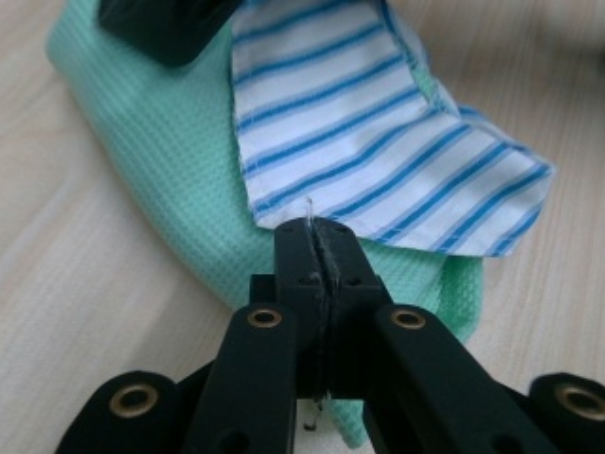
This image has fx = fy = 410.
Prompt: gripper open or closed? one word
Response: Closed

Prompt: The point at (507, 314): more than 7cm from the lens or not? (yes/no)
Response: yes

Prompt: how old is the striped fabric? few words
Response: Can't tell from a photo.

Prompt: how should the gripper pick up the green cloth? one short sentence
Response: Pinch a raised fold or edge gently and lift slowly so it doesn't slip.

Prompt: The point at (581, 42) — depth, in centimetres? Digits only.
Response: 23.7

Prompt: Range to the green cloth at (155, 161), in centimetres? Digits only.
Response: 12.4

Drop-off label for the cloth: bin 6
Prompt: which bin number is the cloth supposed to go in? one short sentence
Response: The cloth goes in bin 6.

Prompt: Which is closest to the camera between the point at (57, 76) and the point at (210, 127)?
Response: point at (210, 127)

